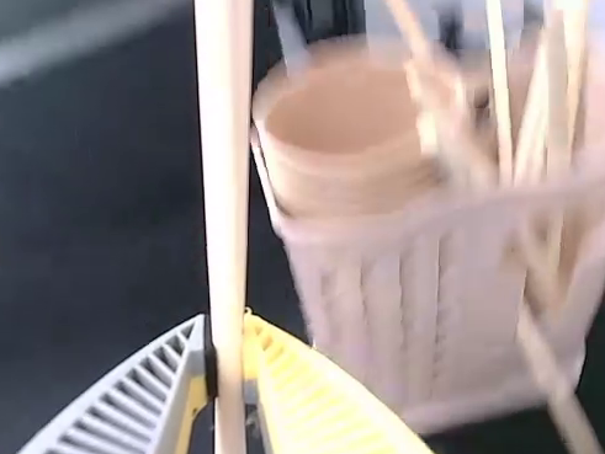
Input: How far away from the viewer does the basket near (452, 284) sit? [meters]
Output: ~0.271 meters
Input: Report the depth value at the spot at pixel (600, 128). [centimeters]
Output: ~26.6 centimeters
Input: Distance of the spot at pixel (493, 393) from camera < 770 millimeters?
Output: Yes
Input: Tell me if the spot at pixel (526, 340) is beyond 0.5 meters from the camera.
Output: No
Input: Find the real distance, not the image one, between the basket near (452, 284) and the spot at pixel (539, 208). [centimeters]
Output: ~5.1 centimeters
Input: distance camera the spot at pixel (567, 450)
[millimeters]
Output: ~286 millimeters
